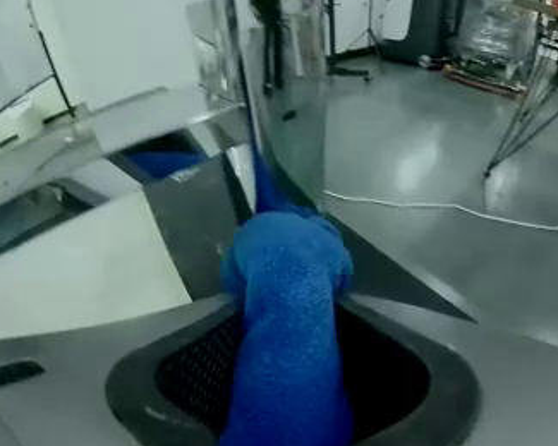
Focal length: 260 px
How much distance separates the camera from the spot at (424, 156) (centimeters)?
113.6

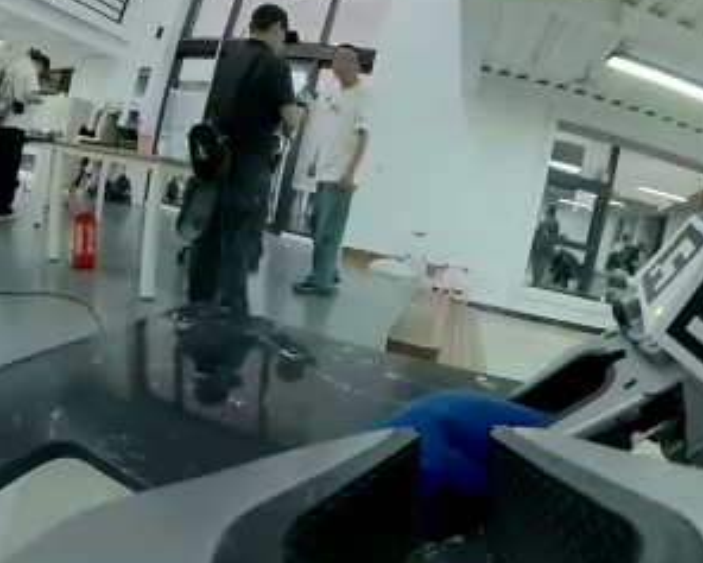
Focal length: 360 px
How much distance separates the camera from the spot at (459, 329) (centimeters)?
318.1

